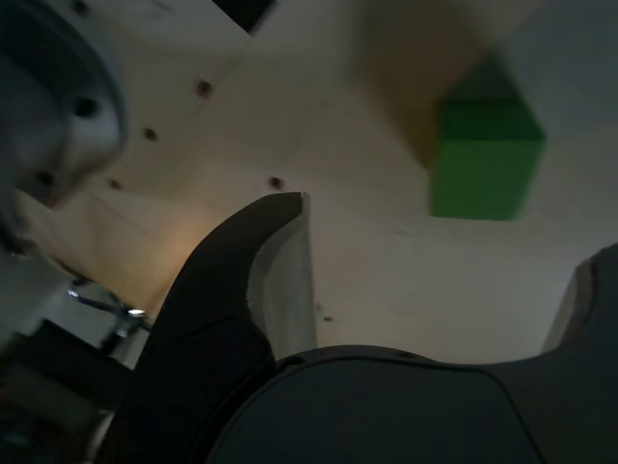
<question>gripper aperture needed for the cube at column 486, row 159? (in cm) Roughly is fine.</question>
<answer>4</answer>
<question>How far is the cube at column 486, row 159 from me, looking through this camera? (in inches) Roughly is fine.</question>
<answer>6</answer>
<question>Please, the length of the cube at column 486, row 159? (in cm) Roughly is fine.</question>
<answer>5</answer>
